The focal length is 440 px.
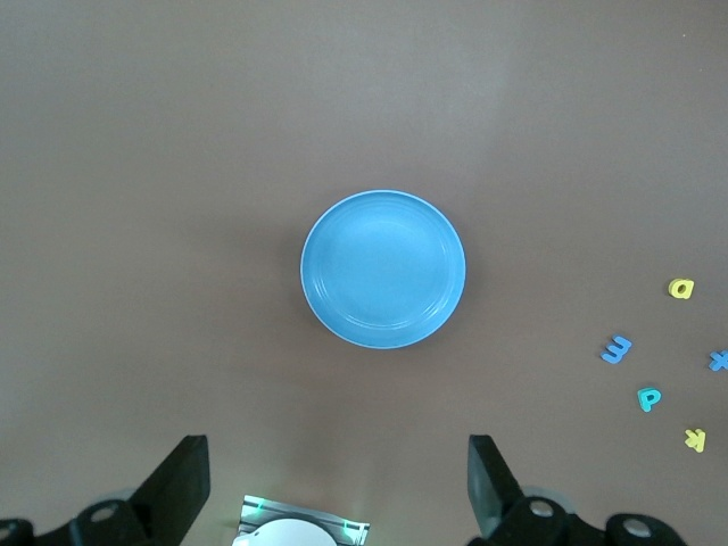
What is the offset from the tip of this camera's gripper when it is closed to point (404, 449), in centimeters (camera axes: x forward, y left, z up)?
(46.2, -6.3, -18.3)

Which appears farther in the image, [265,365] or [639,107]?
[265,365]

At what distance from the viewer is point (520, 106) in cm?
49.7

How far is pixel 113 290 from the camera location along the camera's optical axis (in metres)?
0.572

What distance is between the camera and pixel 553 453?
0.621m

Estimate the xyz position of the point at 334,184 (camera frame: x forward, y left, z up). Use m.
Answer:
(0.526, 0.039, 0.111)

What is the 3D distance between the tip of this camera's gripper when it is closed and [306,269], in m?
0.381

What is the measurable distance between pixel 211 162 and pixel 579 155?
43.3cm

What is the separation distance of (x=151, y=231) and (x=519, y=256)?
458 millimetres

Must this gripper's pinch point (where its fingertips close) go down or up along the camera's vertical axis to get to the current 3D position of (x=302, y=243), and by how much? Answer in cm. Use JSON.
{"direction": "up", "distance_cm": 10.4}

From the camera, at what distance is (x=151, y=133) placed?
516 mm

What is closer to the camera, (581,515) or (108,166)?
(108,166)

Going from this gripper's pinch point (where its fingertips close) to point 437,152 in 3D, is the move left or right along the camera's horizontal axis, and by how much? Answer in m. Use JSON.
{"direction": "right", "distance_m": 0.092}

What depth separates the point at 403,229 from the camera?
0.533 metres

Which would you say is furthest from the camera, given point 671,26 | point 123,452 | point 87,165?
point 123,452

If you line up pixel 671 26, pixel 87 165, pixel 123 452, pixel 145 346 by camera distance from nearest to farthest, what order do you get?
pixel 671 26 → pixel 87 165 → pixel 145 346 → pixel 123 452

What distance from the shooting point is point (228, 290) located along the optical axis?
0.567 meters

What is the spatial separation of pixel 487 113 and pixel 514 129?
3.7 cm

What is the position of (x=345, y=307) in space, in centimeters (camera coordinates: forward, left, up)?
(55.6, 2.8, -3.7)

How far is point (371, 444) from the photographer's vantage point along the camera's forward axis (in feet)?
2.051

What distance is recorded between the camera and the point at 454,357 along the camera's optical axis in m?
0.584

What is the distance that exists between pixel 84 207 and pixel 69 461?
1.268 ft

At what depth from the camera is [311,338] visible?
582 mm

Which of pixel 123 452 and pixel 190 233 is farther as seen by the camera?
pixel 123 452

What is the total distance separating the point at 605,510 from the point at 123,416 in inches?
28.21

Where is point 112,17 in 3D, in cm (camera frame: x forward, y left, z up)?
(48.5, 28.3, 28.9)

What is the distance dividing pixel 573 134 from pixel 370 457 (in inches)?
19.69
